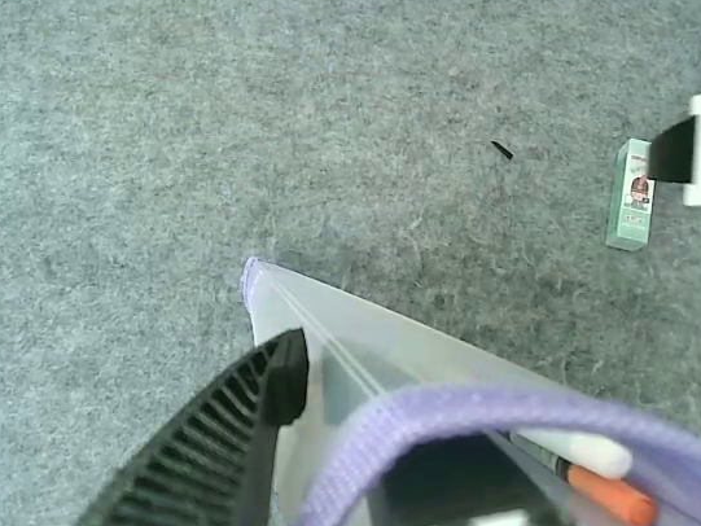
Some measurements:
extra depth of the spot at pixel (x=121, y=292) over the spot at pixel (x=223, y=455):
17.0 cm
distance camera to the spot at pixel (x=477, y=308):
27.4 cm
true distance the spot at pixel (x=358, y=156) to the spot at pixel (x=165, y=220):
9.2 cm
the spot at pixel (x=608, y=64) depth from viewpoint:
27.9 cm
